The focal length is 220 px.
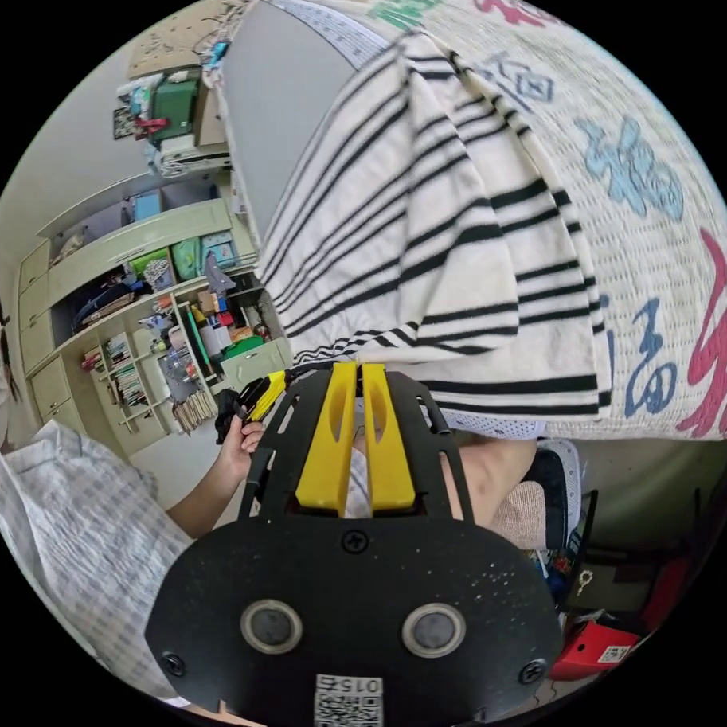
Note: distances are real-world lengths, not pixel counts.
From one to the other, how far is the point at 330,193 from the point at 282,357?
2.160 metres

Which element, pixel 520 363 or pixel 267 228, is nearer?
pixel 520 363

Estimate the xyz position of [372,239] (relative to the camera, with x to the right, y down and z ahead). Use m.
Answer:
(0.011, -0.145, 0.241)

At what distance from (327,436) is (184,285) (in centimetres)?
238.6

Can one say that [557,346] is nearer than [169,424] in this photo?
Yes

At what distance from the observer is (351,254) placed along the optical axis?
10.92 inches

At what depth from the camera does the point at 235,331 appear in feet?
7.214

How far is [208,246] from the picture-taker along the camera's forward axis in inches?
71.23

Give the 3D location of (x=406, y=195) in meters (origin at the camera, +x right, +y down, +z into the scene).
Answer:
(0.043, -0.165, 0.185)

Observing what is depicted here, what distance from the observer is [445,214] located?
0.524ft

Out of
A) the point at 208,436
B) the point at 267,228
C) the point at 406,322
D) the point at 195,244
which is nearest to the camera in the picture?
the point at 406,322

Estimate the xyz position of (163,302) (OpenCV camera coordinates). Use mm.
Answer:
(-1865, -593, 1561)

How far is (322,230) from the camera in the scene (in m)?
0.303

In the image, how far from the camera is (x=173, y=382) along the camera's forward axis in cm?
182.0

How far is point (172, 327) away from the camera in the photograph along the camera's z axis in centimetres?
173.5

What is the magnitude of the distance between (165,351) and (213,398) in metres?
0.812

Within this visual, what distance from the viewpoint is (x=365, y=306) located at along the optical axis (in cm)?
29.8

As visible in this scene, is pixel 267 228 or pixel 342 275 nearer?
pixel 342 275

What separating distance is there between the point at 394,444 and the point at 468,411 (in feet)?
0.664

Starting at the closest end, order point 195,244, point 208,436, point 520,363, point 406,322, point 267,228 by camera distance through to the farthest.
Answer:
point 520,363 → point 406,322 → point 267,228 → point 195,244 → point 208,436

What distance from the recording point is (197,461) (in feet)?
6.872

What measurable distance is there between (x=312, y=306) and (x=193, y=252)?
7.410 ft

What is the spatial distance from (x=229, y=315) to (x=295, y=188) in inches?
90.41
